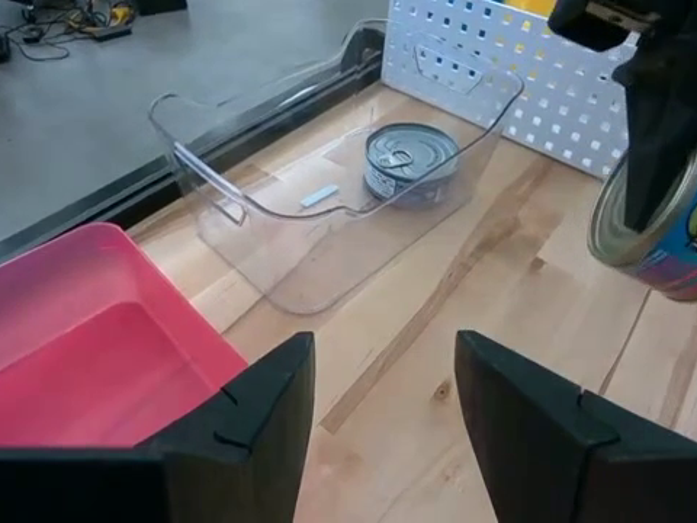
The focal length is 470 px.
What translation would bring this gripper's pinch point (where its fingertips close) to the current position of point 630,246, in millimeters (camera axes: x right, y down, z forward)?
(119, -27, 103)

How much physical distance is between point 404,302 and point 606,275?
0.170m

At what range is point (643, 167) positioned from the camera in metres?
0.209

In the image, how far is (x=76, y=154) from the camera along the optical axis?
183.4 cm

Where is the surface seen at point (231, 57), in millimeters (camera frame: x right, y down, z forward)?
(-611, -1065, 2449)

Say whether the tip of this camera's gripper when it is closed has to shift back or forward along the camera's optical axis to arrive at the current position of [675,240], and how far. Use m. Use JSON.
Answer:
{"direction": "forward", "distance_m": 0.088}

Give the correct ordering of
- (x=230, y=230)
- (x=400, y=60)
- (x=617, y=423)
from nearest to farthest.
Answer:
1. (x=617, y=423)
2. (x=230, y=230)
3. (x=400, y=60)

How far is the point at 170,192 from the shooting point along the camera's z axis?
406 millimetres

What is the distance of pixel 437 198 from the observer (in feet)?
1.341

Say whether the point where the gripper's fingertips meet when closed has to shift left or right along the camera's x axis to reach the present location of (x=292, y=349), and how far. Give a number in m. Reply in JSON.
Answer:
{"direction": "left", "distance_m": 0.020}

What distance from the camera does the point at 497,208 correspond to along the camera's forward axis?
1.403ft

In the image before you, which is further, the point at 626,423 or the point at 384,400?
the point at 384,400

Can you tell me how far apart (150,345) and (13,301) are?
0.278 feet

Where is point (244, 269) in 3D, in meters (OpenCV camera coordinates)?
(-0.080, 0.006, 0.364)

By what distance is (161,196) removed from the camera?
0.400m

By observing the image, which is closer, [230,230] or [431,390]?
[431,390]

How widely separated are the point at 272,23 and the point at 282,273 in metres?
2.796

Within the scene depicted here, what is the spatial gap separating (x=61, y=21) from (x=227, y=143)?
2865 millimetres

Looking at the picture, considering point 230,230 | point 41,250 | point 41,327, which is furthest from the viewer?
point 230,230

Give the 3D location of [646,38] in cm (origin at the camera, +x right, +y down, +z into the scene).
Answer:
(13.1, -9.8, 20.7)

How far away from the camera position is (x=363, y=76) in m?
0.548

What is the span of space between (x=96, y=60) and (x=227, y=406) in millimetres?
2795

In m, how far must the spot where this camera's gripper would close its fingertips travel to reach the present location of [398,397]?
0.203

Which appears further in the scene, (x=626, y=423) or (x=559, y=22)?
(x=559, y=22)

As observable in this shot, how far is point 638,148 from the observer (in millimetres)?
215

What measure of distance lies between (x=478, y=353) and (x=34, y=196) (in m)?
1.961

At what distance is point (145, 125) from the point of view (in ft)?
6.541
